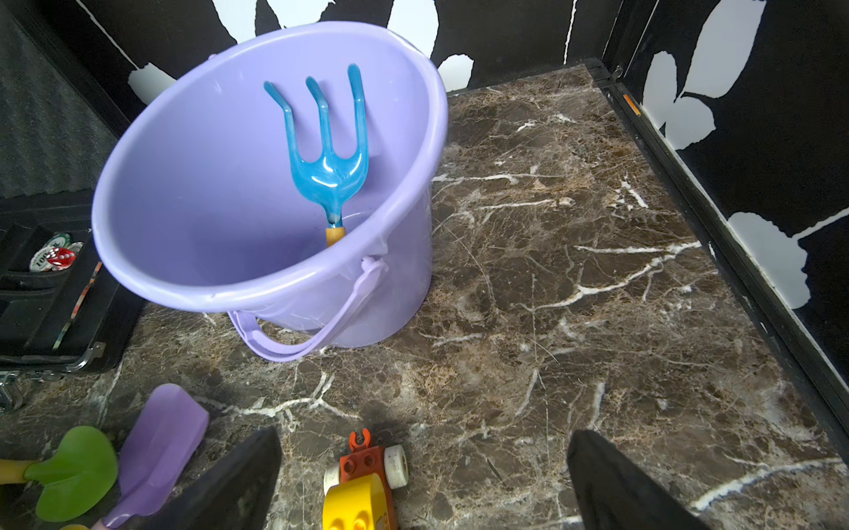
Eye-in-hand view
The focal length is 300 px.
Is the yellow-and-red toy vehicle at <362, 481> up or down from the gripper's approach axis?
In the gripper's own frame, pointing straight at the yellow-and-red toy vehicle at <362, 481> requires the gripper to move down.
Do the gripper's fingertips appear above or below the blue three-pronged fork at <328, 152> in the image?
The gripper's fingertips appear below the blue three-pronged fork at <328, 152> in the image.
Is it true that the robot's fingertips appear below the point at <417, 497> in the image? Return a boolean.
False.
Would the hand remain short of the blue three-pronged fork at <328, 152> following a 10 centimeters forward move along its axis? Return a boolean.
true
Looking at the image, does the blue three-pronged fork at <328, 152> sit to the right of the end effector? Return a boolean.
false
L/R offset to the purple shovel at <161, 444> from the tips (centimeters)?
The lateral shift required before the jaws line up with the purple shovel at <161, 444> is 24.0 centimeters left.
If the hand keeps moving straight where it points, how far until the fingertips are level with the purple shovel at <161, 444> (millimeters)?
Moving straight along its axis, the tool tip reaches the level of the purple shovel at <161, 444> after 113 millimeters.
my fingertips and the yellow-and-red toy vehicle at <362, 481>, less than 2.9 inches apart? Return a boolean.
false
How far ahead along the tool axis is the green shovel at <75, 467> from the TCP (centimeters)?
The axial distance from the jaws to the green shovel at <75, 467> is 10.6 centimeters.
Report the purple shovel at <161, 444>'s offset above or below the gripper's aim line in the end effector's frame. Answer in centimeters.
The up/down offset of the purple shovel at <161, 444> from the tool axis, in the gripper frame, is 16.6 centimeters down.
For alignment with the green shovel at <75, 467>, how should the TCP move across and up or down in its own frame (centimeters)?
The in-plane displacement from the gripper axis to the green shovel at <75, 467> amounts to 32.3 centimeters left and 18.7 centimeters down.
